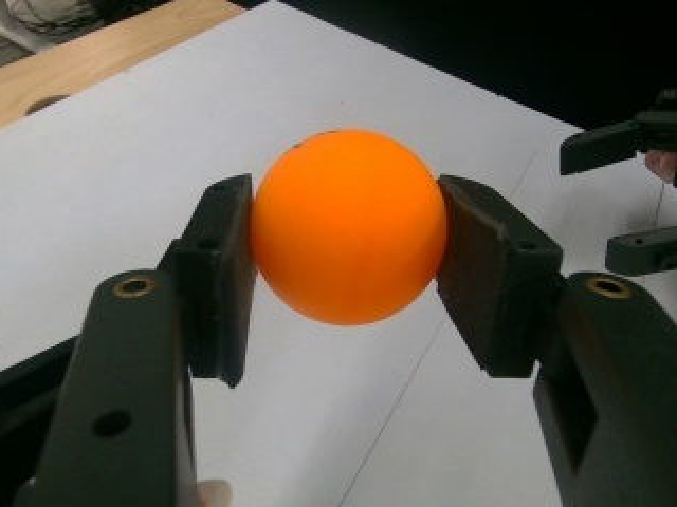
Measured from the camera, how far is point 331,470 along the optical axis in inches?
7.48

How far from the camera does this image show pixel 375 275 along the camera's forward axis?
92 mm

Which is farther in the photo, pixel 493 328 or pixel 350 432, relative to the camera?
pixel 350 432

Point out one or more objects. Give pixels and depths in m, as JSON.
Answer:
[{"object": "orange ball", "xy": [348, 224], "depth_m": 0.089}]

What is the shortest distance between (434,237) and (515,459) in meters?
0.157

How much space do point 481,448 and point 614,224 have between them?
0.205 meters

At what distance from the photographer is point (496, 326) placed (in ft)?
0.279

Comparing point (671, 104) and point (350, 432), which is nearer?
point (350, 432)

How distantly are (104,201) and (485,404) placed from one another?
23.3cm

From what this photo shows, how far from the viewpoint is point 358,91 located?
38.5 centimetres

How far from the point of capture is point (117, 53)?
1.335 ft

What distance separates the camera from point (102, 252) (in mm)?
237

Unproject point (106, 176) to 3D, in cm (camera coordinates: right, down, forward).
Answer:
(-14.2, -4.7, 27.3)

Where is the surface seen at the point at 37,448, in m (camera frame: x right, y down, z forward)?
(-0.044, 0.029, 0.064)

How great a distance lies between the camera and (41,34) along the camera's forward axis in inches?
62.28

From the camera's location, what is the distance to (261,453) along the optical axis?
18.9 cm

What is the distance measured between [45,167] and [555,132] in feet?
1.269

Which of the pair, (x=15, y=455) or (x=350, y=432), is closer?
(x=15, y=455)
